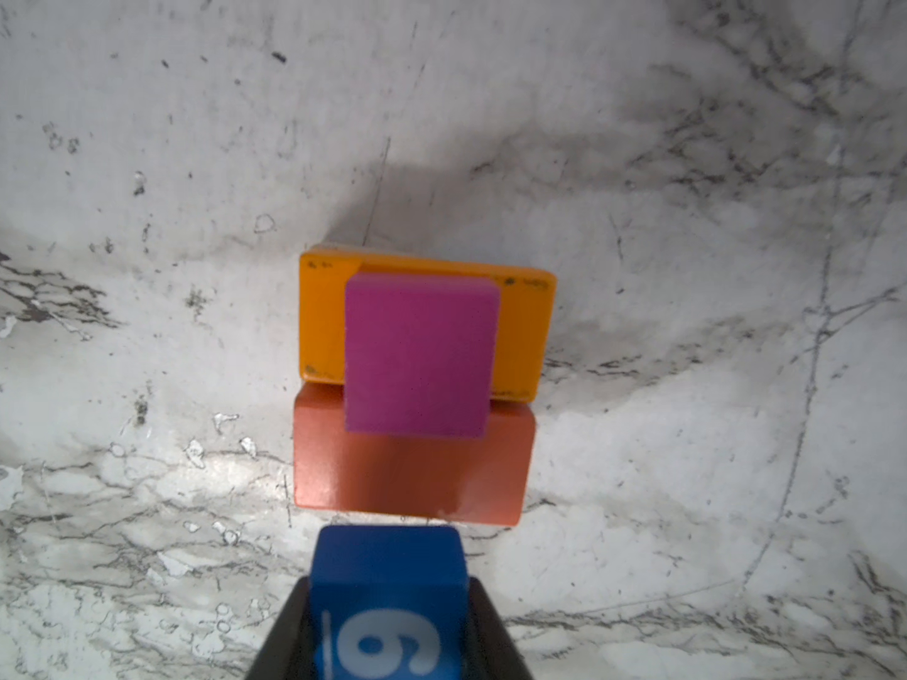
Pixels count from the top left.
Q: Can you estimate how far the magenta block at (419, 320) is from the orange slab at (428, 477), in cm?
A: 4.3 cm
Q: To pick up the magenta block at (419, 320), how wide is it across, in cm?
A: 2.9 cm
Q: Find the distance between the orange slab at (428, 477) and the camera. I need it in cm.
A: 10.7 cm
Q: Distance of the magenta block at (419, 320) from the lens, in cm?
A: 8.1 cm
